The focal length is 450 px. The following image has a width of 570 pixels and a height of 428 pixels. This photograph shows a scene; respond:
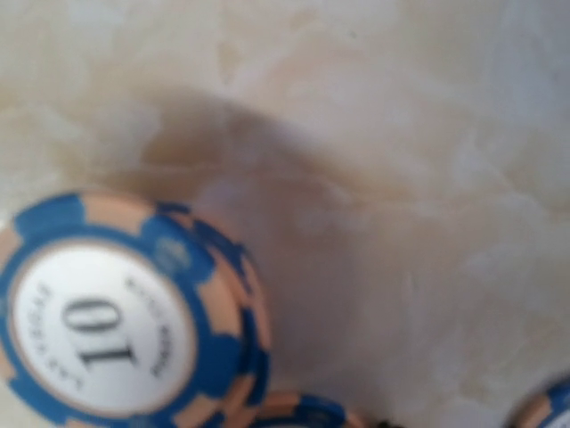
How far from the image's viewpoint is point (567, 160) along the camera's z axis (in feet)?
0.263

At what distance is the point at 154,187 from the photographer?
0.082 meters

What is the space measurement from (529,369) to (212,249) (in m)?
0.077

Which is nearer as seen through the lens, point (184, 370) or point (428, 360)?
point (184, 370)

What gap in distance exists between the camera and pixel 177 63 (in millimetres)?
77

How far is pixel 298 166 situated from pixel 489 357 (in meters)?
0.058

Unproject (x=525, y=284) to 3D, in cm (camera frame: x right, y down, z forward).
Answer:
(5.0, 1.4, 8.6)

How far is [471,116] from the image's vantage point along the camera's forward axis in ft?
0.257

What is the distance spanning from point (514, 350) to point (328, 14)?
3.08 inches

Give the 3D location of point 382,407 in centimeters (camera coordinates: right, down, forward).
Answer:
(2.2, 4.2, 9.3)

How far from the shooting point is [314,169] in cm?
8.1

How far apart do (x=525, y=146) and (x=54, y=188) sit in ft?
0.296

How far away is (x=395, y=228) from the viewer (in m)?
0.083

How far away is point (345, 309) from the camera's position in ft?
0.286

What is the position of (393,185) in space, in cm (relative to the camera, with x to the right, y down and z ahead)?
(2.1, -0.5, 8.1)

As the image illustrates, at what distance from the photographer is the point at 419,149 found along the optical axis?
0.080 metres

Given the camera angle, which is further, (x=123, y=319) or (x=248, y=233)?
(x=248, y=233)

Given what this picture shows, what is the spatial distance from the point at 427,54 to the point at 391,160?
2.0 cm

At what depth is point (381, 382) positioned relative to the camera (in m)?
0.091

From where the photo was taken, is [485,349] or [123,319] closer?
[123,319]
